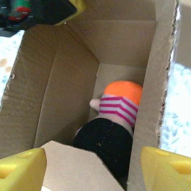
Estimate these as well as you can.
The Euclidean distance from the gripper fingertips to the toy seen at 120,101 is 179 mm.
